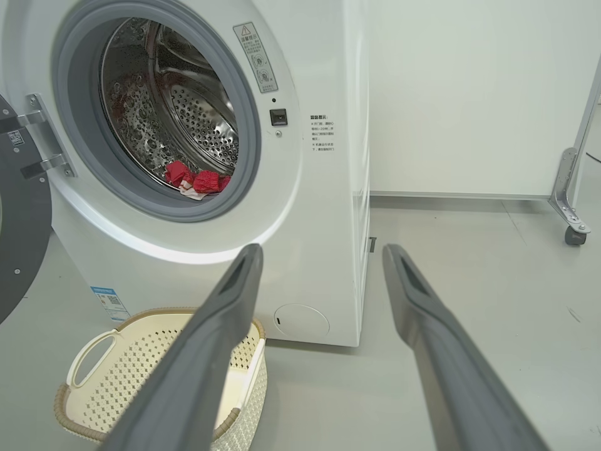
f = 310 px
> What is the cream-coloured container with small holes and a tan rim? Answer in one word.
Basket
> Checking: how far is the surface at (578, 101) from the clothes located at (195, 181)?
902 mm.
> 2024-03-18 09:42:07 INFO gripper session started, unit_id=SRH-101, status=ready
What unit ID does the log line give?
The unit ID is SRH-101.
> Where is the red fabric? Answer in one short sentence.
The red fabric is inside the drum of the white machine.
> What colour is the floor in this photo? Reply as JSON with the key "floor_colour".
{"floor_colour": "grey"}
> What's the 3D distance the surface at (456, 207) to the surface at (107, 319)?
1029 mm.
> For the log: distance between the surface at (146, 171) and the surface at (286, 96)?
320 mm.
